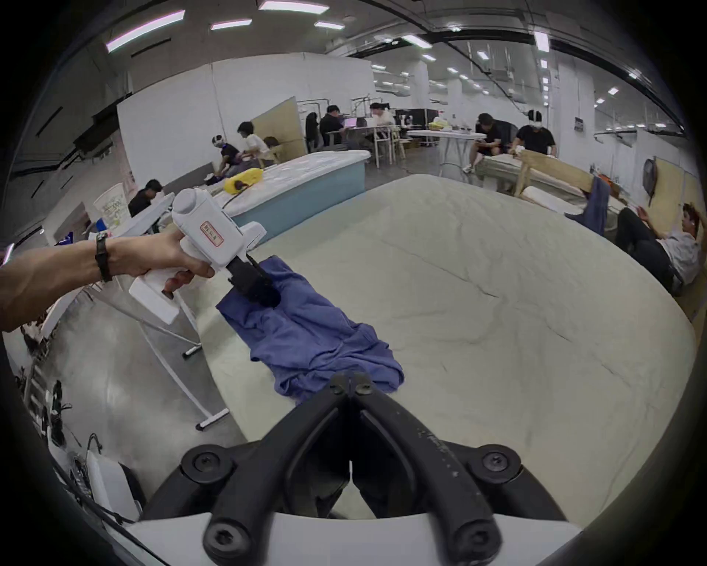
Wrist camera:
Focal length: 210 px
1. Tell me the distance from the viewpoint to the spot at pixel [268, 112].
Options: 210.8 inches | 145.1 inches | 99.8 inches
99.8 inches
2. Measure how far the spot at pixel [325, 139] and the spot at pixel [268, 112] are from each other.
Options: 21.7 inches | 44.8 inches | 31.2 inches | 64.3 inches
44.8 inches
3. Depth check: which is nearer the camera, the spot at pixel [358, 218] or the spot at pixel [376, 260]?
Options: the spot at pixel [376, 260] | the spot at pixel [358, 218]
the spot at pixel [376, 260]
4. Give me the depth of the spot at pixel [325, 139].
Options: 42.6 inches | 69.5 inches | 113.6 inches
113.6 inches
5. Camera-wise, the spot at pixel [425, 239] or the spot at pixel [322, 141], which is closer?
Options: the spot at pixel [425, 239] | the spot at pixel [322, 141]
the spot at pixel [425, 239]
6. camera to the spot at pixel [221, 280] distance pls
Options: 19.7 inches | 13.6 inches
19.7 inches
